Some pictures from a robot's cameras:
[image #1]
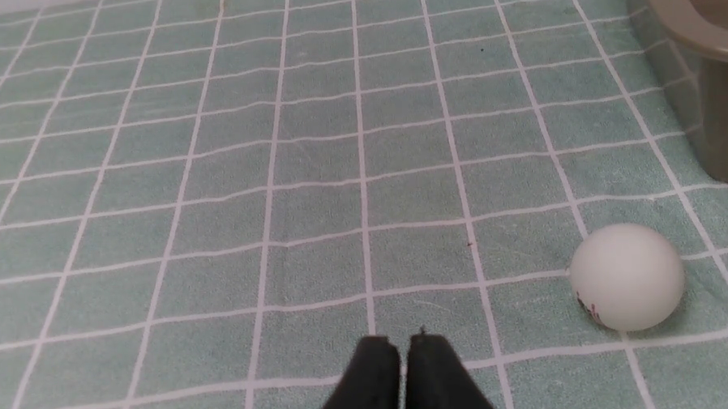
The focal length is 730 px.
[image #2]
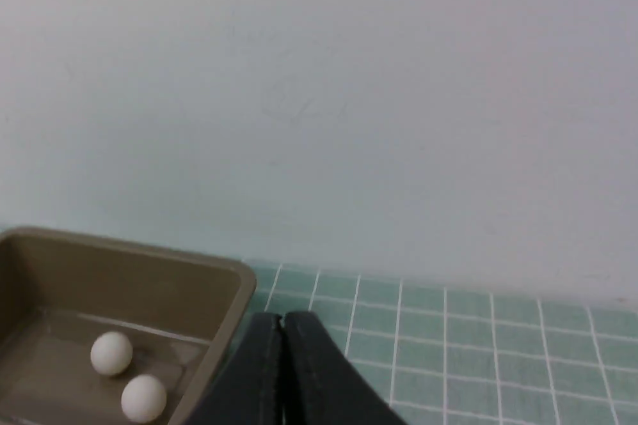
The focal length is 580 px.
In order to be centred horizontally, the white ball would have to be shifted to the right.
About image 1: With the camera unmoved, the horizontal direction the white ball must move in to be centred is left.
